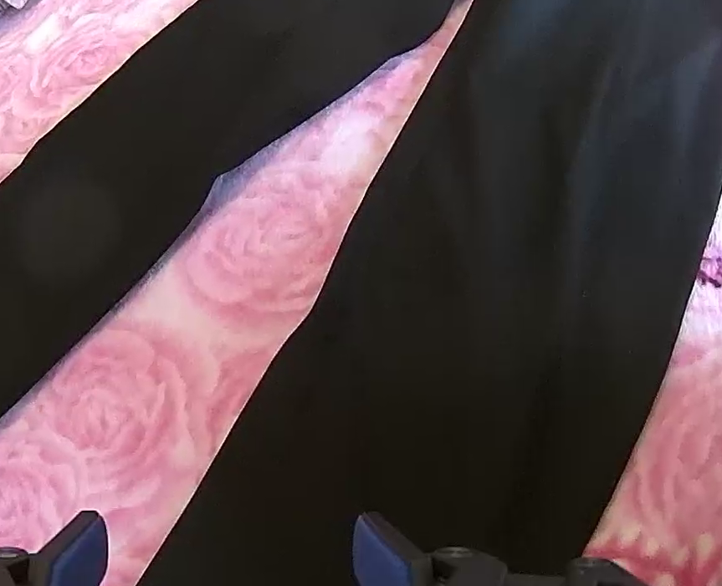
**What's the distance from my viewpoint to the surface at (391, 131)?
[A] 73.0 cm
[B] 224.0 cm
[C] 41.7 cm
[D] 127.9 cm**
C

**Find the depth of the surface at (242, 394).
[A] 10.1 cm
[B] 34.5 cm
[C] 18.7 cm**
B

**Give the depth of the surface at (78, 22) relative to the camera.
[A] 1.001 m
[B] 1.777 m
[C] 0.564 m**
C

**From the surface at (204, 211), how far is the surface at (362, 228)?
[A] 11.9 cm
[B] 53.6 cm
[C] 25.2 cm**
A

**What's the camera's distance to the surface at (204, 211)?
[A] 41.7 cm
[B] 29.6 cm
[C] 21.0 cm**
A

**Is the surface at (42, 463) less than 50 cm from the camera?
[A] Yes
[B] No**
A

